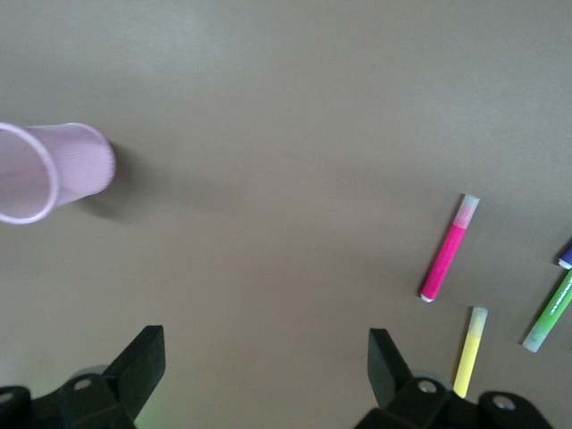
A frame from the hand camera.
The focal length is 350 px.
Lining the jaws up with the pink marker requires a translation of 19.5 centimetres to the right and 2.5 centimetres up.
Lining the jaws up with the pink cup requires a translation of 19.4 centimetres to the left and 9.6 centimetres up.
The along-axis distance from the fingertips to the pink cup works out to 14.5 centimetres.
